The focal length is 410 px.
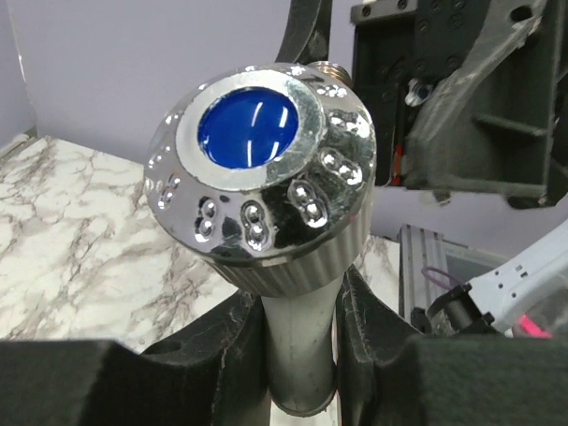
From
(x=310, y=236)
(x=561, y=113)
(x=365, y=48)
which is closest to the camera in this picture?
(x=310, y=236)

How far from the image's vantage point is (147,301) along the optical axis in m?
0.575

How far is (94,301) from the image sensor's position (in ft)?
1.834

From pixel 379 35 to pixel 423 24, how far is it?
0.105 ft

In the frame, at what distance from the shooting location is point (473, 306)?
47.5 cm

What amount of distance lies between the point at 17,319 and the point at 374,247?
1.791ft

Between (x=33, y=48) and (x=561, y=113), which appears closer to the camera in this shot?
(x=561, y=113)

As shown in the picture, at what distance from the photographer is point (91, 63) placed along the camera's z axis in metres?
0.742

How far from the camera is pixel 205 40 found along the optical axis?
2.218ft

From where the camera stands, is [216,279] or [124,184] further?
[124,184]

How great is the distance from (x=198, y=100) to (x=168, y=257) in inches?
23.68

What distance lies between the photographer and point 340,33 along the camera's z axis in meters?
0.620

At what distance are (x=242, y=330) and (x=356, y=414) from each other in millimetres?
29

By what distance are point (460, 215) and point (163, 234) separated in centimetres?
55.3

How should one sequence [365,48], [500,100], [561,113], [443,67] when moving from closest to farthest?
[500,100] < [443,67] < [365,48] < [561,113]

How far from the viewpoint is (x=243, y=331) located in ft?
0.279

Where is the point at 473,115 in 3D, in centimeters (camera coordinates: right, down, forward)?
(6.1, -3.2, 12.6)

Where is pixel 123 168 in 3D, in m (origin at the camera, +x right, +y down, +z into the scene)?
(-0.292, -0.080, 0.780)

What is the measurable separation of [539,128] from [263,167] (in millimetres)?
131

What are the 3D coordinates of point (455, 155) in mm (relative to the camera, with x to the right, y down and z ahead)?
(51, -17, 116)

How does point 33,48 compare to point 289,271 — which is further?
point 33,48

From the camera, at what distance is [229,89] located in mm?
66

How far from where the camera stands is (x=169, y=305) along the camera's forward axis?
574 mm
